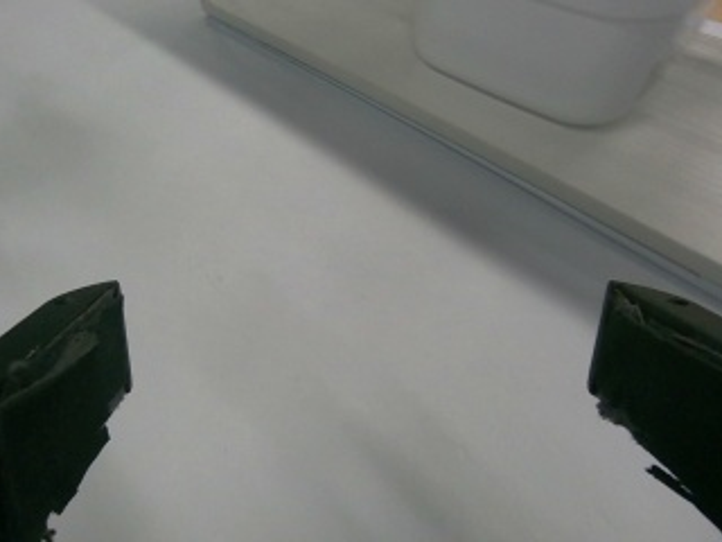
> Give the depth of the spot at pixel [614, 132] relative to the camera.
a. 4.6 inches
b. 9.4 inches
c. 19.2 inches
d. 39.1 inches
b.
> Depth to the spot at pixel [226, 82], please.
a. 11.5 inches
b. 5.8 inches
a.
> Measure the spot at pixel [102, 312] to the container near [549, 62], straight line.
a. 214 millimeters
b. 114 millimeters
a.
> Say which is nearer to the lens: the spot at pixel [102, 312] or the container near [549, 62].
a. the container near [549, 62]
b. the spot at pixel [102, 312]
b.
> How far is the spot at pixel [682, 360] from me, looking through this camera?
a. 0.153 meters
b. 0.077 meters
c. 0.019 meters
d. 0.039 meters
b.
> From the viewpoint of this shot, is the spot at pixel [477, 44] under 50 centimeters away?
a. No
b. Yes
b.
